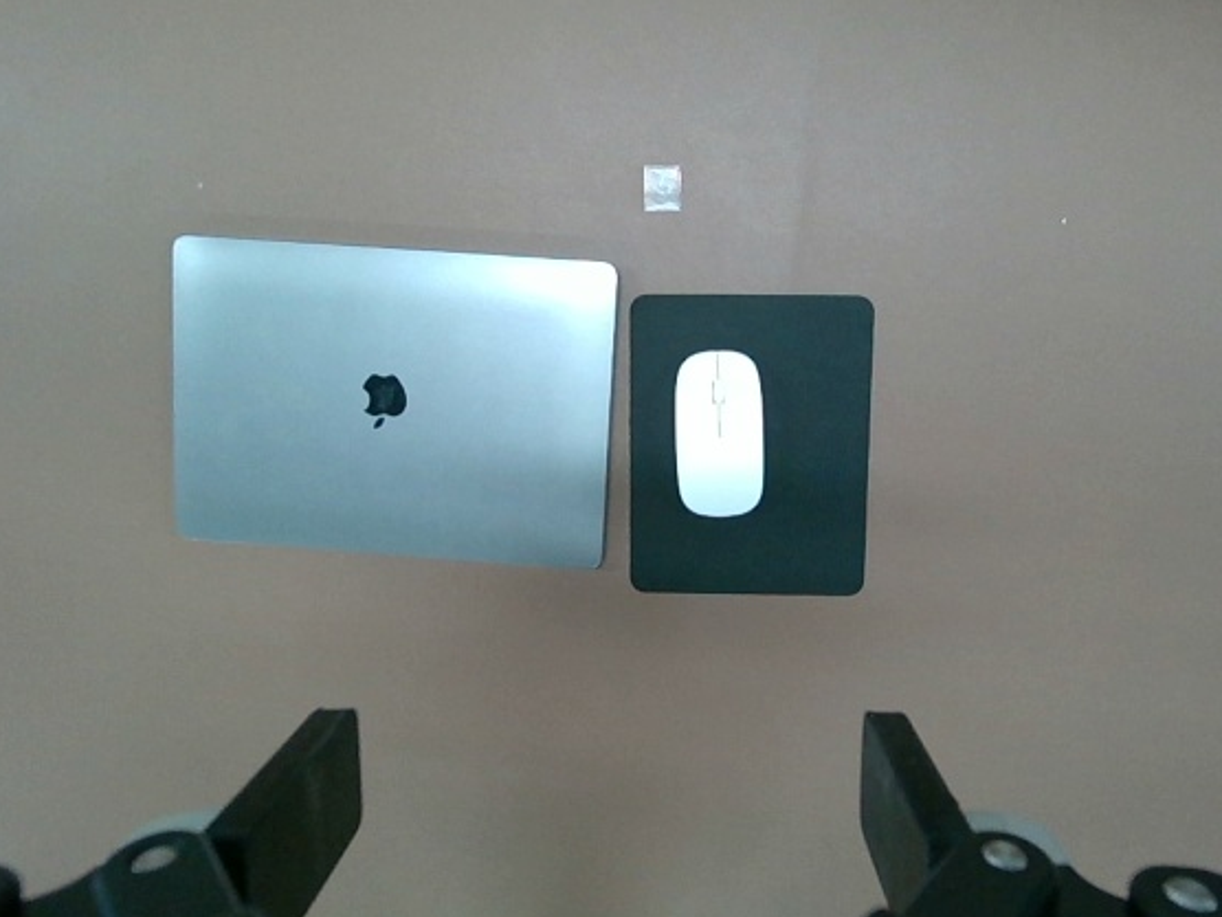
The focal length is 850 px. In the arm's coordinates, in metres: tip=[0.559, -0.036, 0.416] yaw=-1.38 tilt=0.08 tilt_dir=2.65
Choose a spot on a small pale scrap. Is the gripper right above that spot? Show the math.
Small pale scrap: pixel (660, 190)
Where the gripper would land: (684, 406)
Gap right in the image ~ -0.013 m
Gap up in the image ~ 0.144 m
Image right, in the arm's axes = (cos(yaw), sin(yaw)) = (cos(-1.38), sin(-1.38)) = (0.190, -0.982)
Image up, in the arm's axes = (-sin(yaw), cos(yaw)) = (0.982, 0.190)
Move = gap right * image right + gap up * image up = -0.013 * (0.190, -0.982) + 0.144 * (0.982, 0.190) = (0.139, 0.040) m
Target = tip + move = (0.559, -0.036) + (0.139, 0.040) = (0.698, 0.004) m
Length of the move = sqrt(0.139**2 + 0.040**2) = 0.145 m
Lined up (within 0.02 m)? 0.145 >= 0.02, so no
